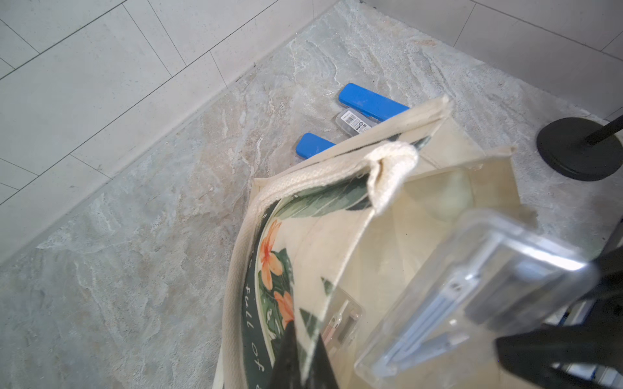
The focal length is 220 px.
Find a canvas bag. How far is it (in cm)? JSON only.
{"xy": [312, 209], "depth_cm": 10.5}
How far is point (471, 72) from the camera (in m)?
0.461
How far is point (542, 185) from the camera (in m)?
0.368
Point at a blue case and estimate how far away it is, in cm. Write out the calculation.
Location: (373, 104)
Opposite edges: (367, 116), (377, 93)
Span in pixels = sqrt((377 - 367)**2 + (116 - 93)**2) = 25 px
Real span ~ 5.3 cm
Depth = focal length * real span / span in pixels = 220 * 5.3 / 25 = 46.6 cm
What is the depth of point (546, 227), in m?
0.344
